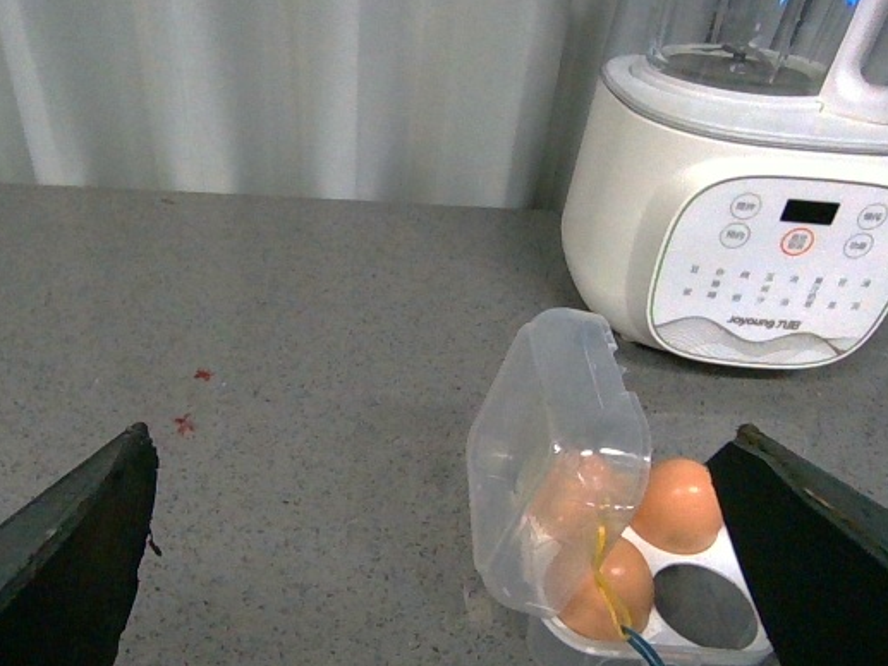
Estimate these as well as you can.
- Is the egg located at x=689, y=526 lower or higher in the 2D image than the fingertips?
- The egg located at x=689, y=526 is lower in the 2D image.
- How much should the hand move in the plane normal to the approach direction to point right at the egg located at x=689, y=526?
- You'd move 12.7 centimetres to the right and 15.9 centimetres down.
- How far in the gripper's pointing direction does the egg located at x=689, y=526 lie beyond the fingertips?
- Estimated 12.9 centimetres.
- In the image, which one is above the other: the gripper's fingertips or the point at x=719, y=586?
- In the image, the gripper's fingertips are above the point at x=719, y=586.
